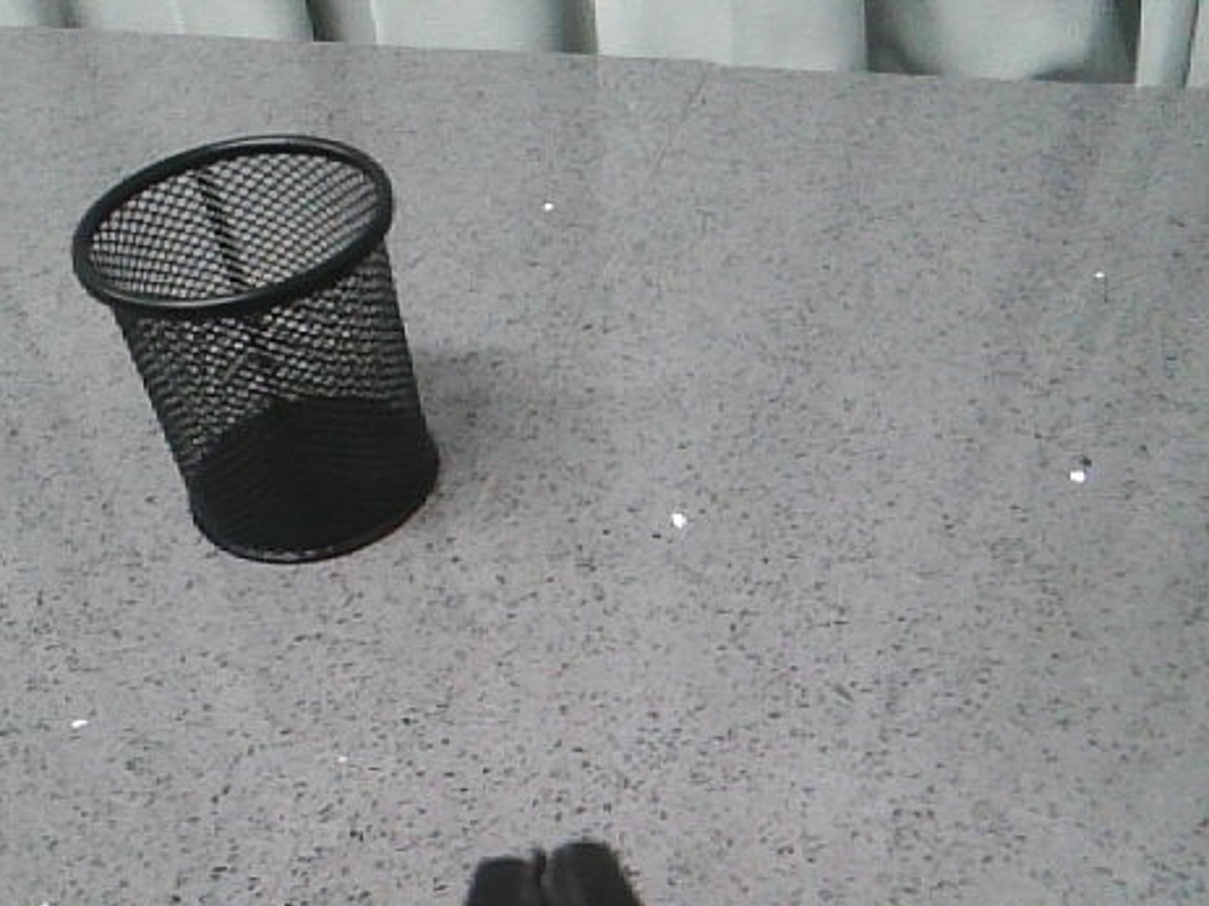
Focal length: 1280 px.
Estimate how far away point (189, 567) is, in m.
0.396
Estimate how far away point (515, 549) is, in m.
0.387
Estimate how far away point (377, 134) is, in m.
0.583
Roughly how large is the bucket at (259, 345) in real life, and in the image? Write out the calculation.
Actual size ≈ 12.4 cm
Edge pixels: (218, 145), (290, 561)
Size in pixels = sqrt((290 - 218)^2 + (561 - 145)^2) = 422 px
